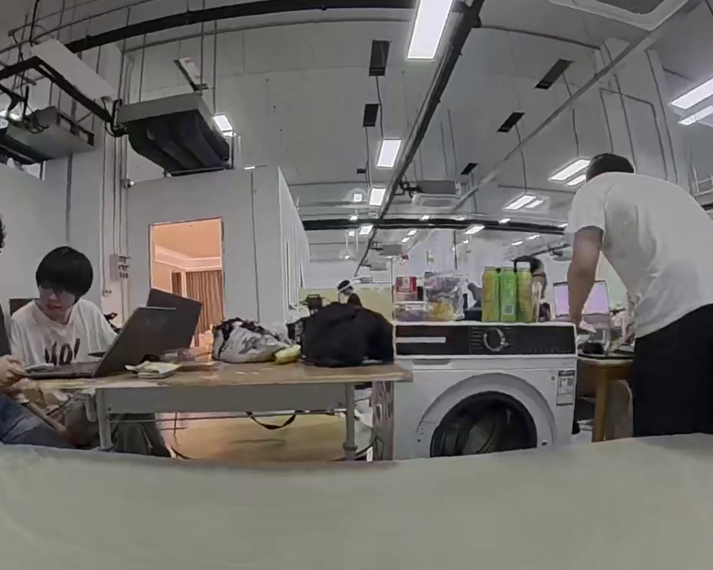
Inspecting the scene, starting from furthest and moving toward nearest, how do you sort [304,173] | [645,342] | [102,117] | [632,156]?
1. [304,173]
2. [632,156]
3. [102,117]
4. [645,342]

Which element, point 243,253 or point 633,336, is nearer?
point 633,336

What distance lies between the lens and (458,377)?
120.6 cm

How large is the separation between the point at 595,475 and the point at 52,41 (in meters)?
4.486

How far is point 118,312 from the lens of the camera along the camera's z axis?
546.1cm

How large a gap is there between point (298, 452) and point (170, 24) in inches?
156.91

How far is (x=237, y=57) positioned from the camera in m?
6.082

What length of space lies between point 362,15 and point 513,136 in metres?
4.260

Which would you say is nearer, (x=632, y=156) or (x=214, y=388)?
(x=214, y=388)

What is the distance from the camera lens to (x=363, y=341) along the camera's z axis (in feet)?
3.750

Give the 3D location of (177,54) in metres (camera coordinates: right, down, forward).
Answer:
(-2.421, -3.562, 5.669)

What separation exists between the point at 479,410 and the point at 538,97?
808.0 cm

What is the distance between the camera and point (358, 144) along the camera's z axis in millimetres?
8172

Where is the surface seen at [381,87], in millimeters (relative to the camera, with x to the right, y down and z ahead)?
(526, -3440, 7283)

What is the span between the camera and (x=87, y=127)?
5036 mm

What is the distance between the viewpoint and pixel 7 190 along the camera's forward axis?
422.0 cm

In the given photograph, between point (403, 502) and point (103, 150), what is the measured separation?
6331mm

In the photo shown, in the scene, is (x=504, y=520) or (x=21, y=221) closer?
(x=504, y=520)

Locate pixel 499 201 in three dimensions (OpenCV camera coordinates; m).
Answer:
(2.891, -1.743, 8.631)

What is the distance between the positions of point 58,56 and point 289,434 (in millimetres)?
3899

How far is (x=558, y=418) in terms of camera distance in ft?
4.035

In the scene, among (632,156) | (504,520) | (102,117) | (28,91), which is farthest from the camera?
(632,156)

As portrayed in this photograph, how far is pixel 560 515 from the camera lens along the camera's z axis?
0.552 m
